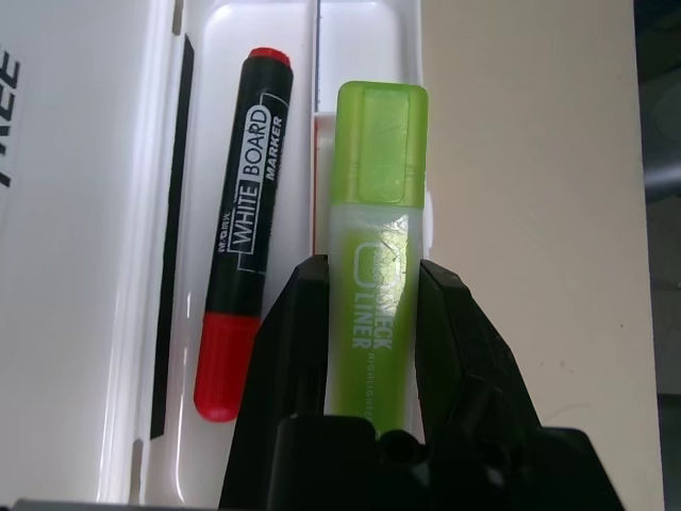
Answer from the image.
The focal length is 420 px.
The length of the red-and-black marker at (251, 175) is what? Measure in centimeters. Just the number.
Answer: 12.5
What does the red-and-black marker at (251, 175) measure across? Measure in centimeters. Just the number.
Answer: 1.6
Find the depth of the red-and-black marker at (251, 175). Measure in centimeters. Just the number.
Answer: 13.7
